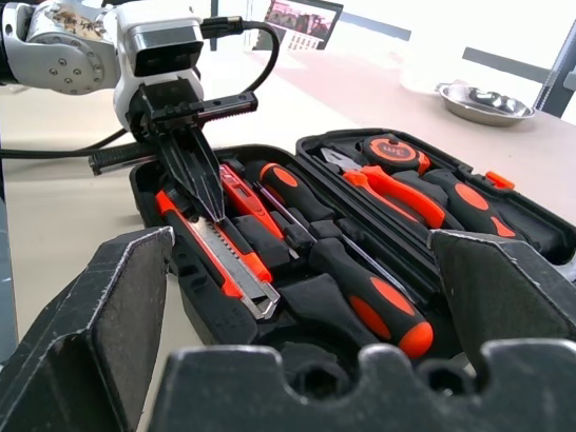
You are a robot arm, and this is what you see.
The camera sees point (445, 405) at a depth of 0.047 metres.
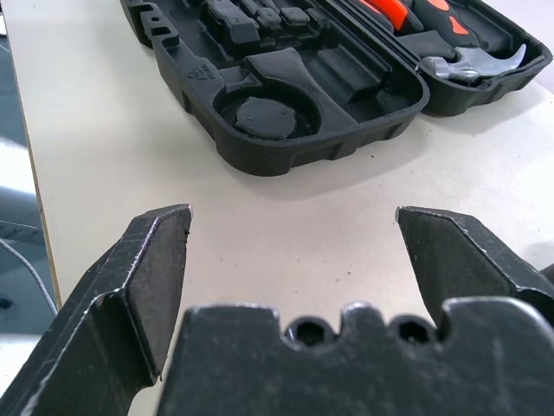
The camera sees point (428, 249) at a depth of 0.087 metres.
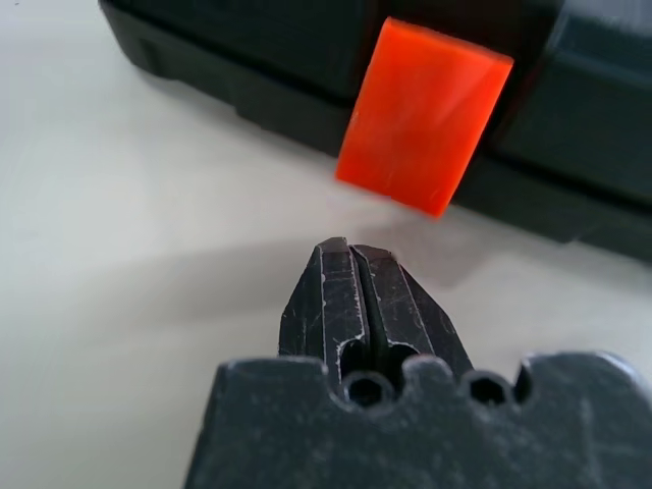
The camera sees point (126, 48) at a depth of 0.137 metres.
